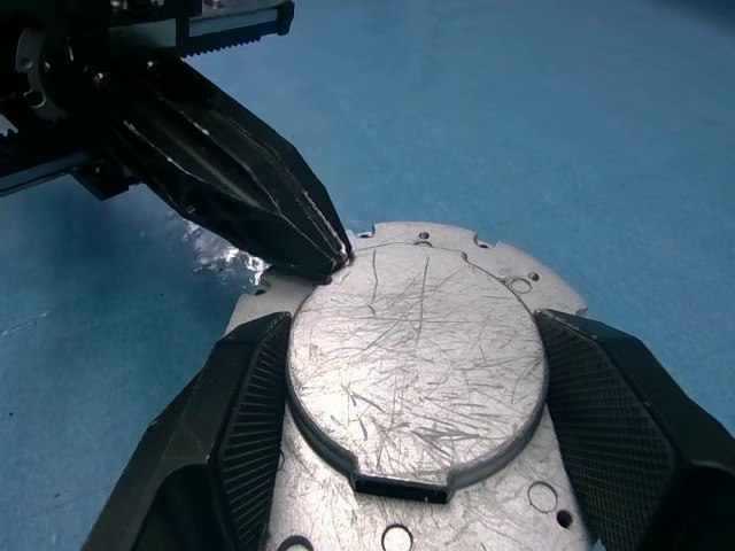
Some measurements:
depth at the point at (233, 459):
6 cm
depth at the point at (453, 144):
24 cm
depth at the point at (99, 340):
16 cm
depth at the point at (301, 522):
8 cm
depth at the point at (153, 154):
11 cm
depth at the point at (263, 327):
9 cm
